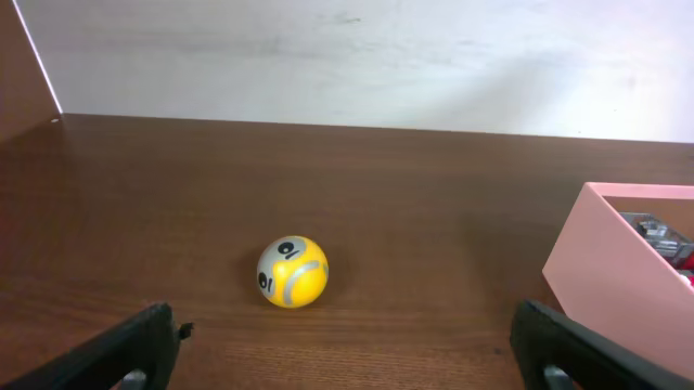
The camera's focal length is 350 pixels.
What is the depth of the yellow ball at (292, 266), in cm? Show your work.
Real span ≈ 5.7 cm
Edges: (292, 236), (292, 308)
Apparent span = 308 − 236 = 72 px
Distance from the camera = focal length × real span ÷ apparent span = 350 × 5.7 ÷ 72 = 27.7 cm
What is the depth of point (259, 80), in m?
0.59
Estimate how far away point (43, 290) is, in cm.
30.5
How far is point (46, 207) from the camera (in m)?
0.40
